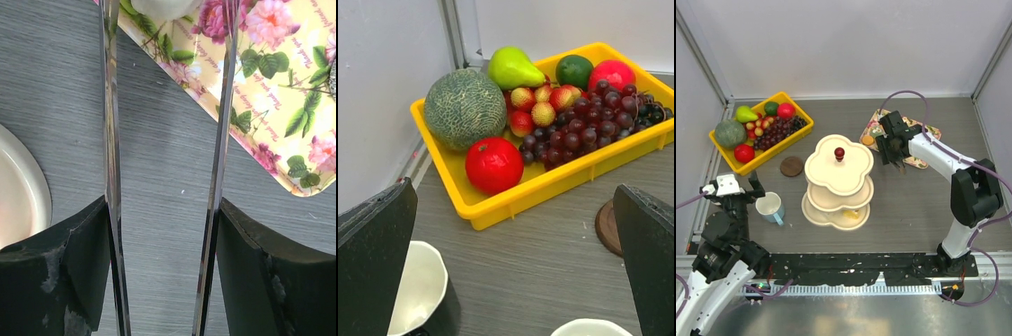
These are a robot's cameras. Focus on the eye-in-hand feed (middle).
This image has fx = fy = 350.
### Looking at the image, does the bin seen at (542, 190) sit to the right of the end effector? (yes/no)
Yes

### How much approach distance remains between the fingertips and the bin seen at (542, 190)?
About 169 mm

